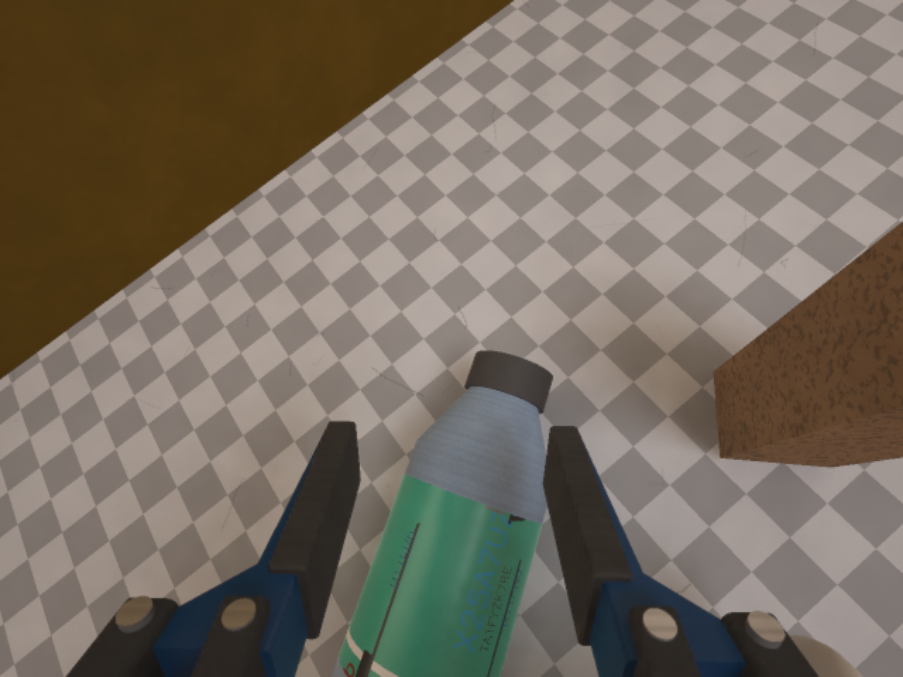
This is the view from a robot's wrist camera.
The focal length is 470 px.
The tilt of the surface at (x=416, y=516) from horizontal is 27°.
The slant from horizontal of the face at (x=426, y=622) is 4°.
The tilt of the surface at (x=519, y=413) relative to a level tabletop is 42°.
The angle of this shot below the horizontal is 68°.
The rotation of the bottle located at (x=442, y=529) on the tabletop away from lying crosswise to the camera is 71°.
